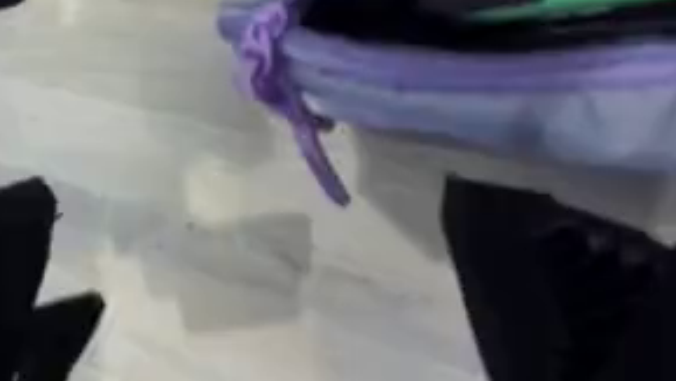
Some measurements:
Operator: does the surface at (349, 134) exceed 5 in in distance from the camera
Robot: Yep.
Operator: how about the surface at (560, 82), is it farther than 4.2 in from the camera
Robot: Yep.
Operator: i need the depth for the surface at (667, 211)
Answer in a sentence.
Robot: The depth is 10.5 in.
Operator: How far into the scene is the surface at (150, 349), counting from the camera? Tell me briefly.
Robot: Approximately 15.5 in.
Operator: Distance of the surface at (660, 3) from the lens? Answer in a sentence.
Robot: It's 8.9 in away.
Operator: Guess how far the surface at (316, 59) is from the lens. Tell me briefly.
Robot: Close to 8.0 in.
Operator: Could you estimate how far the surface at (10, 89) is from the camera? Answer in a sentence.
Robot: That's 16.1 in.
